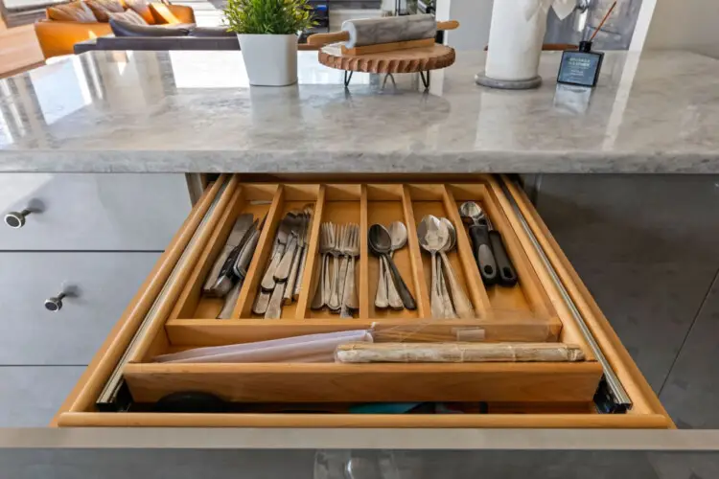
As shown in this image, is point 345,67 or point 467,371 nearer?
point 467,371

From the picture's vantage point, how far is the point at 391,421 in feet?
1.33

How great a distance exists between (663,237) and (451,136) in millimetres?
449

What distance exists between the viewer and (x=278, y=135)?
0.85 m

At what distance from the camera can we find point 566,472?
0.36m

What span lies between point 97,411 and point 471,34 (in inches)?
126

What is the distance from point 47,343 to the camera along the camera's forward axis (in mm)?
1007

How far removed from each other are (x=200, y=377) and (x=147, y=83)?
96cm

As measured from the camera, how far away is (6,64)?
221 inches

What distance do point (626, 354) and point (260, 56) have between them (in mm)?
988

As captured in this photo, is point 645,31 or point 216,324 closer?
point 216,324

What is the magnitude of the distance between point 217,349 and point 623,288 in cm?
82

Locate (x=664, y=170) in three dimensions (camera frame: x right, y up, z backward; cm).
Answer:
(51, 12, -78)

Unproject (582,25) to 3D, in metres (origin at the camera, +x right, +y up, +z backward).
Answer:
(1.25, 1.20, -2.60)

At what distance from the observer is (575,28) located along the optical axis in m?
2.72

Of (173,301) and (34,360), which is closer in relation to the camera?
(173,301)

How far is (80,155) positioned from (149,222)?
6.4 inches

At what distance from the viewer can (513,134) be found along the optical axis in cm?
85

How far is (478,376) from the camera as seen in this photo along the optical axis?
1.58 feet

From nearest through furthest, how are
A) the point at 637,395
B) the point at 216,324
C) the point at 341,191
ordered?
1. the point at 637,395
2. the point at 216,324
3. the point at 341,191

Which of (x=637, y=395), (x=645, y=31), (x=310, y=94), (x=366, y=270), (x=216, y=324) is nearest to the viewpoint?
(x=637, y=395)

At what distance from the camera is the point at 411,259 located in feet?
2.35

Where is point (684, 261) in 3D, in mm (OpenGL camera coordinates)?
(633, -42, -908)
